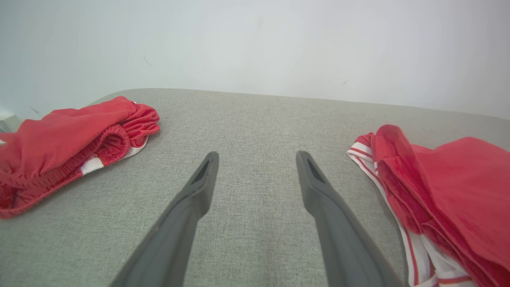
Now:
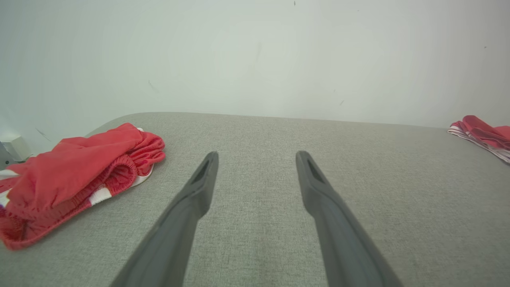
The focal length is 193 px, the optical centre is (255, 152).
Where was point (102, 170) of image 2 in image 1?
[93, 138]
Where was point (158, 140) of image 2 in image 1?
[152, 112]
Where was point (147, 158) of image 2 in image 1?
[141, 129]
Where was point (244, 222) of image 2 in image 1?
[240, 194]
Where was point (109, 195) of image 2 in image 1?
[101, 165]
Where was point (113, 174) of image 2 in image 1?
[105, 145]
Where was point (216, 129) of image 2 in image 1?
[213, 104]
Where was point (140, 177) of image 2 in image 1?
[133, 149]
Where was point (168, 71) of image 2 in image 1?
[164, 45]
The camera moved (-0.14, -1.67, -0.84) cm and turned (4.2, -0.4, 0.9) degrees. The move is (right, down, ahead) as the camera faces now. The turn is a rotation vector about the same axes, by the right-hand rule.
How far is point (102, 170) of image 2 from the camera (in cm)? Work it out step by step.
In image 1: (93, 138)
Lens distortion: small
Corrected for the turn = (93, 138) rotated by (-4.2, 0.4, -0.9) degrees = (96, 155)
Parallax in y = 155 - 170 = -15 px
Pixels from centre = 155 - 152 = 3 px
Depth = (focal length × move down - pixels from centre × move ahead) / parallax = (193 × (-1.67) - 3 × (-0.84)) / (-15) = (-322.31 - (-2.52)) / (-15) = -319.79 / (-15) = 21.3 cm
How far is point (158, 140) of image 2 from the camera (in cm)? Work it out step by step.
In image 1: (152, 112)
Lens distortion: small
Corrected for the turn = (152, 112) rotated by (-4.2, 0.4, -0.9) degrees = (154, 128)
Parallax in y = 128 - 140 = -12 px
Pixels from centre = 128 - 152 = -24 px
Depth = (focal length × move down - pixels from centre × move ahead) / parallax = (193 × (-1.67) - (-24) × (-0.84)) / (-12) = (-322.31 - 20.16) / (-12) = -342.47 / (-12) = 28.5 cm
